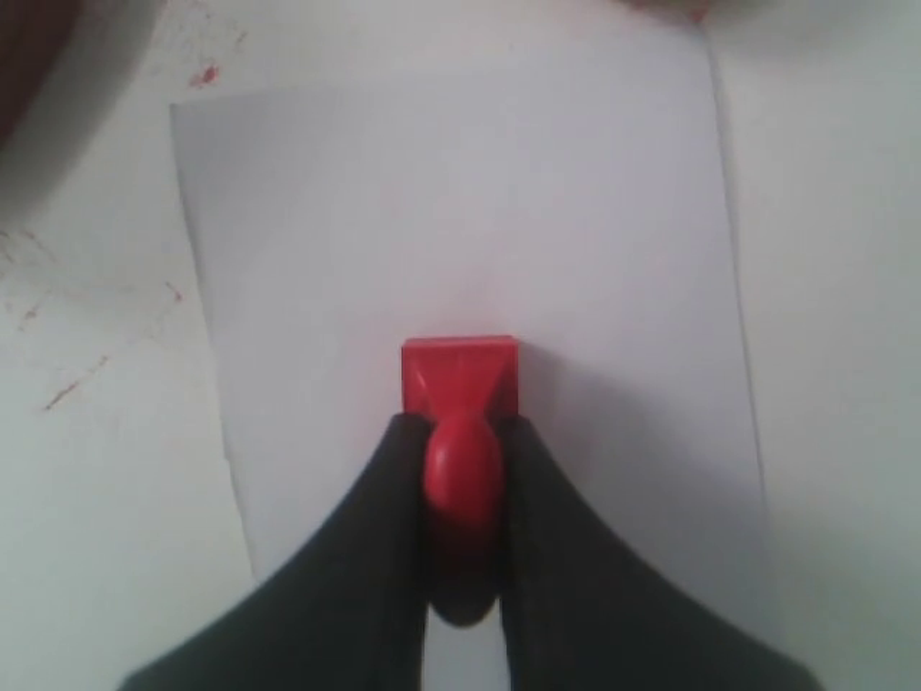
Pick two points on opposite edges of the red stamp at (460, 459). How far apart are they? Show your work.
True span ≈ 3.9 cm
Opposite edges: (460, 337), (460, 577)
Apparent span = 577 − 337 = 240 px
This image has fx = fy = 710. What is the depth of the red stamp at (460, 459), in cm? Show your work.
Depth = focal length × true span / apparent span = 710 × 3.9 / 240 = 11.5 cm
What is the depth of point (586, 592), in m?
0.072
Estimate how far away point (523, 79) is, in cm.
13.3
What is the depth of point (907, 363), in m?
0.130
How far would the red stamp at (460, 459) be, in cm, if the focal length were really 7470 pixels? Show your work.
Depth = focal length × true span / apparent span = 7470 × 3.9 / 240 = 121.4 cm
